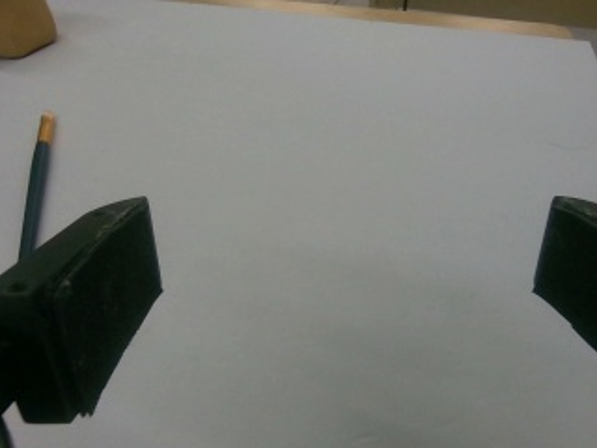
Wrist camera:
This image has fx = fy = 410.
Query: What distance separates the surface at [144, 23] from the camera in millimeters? Return JSON.
Result: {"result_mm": 416}
Query: Work out how far the surface at [273, 223] is from the camera's viewpoint. In millimeters, please. Return JSON.
Result: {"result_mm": 208}
Query: So how far away from us is the surface at [66, 131] in this picture in millimeters? Return JSON.
Result: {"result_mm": 278}
Query: Please determine how far apart the surface at [15, 131] and the surface at [273, 223] are. In millimeters, please. Return JSON.
Result: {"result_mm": 200}
Query: Next, the distance between the surface at [103, 295] and the surface at [144, 23]. In millimeters, please. Return JSON.
Result: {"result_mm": 423}
Query: How far does the surface at [556, 277] lie from the point of view of this shot in millimeters? Return JSON.
Result: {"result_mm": 84}
